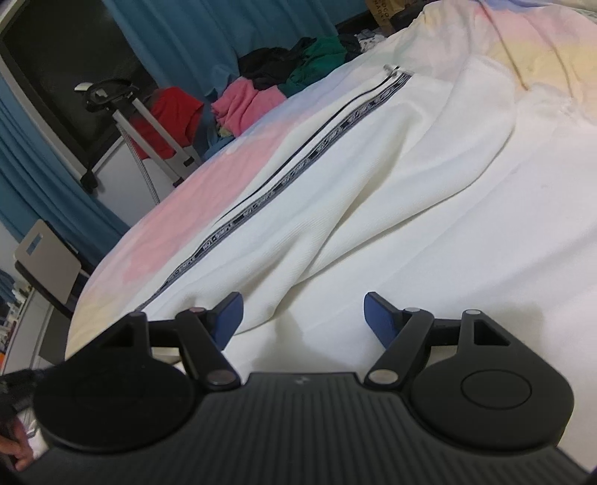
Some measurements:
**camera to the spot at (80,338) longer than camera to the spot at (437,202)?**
Yes

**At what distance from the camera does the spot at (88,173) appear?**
135.7 centimetres

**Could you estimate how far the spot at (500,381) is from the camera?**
4.6 centimetres

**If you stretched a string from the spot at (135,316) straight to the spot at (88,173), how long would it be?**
191.3 centimetres

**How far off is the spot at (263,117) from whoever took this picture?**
51.5 centimetres

